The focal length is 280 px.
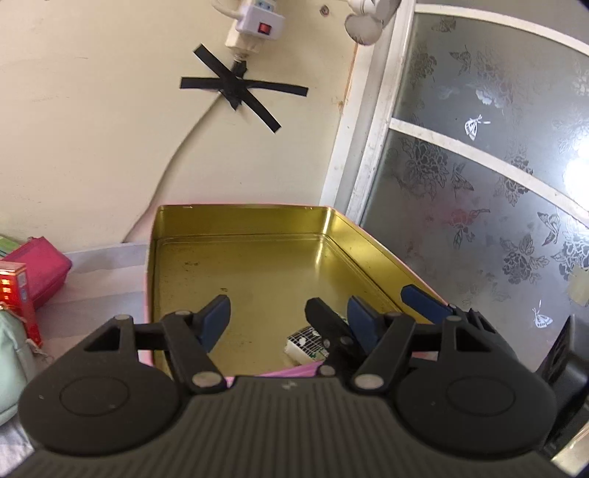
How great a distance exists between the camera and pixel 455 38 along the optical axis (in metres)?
0.337

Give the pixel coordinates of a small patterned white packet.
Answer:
[306,344]

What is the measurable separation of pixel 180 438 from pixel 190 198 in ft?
1.401

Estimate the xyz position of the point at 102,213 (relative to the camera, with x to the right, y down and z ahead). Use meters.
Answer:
(-0.278, -0.036, 0.347)

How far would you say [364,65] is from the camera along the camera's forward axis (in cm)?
45.7

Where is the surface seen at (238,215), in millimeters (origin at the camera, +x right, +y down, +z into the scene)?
(-78, -35, 437)

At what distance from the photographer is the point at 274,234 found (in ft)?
1.575

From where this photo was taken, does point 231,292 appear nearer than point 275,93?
Yes

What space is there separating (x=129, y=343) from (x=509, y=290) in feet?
1.700

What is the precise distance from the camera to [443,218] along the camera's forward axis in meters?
0.447

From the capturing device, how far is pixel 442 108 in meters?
0.405

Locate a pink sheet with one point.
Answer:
(295, 370)

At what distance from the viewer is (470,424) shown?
3.8cm

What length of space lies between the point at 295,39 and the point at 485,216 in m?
0.447

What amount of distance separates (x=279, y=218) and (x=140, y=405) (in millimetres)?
429

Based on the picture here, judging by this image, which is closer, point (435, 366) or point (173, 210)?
point (435, 366)

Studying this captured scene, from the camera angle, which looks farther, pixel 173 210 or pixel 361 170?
pixel 361 170

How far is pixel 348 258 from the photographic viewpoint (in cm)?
45.2

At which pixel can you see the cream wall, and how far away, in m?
(92, 129), 0.283 m

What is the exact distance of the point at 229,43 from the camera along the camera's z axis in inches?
12.51
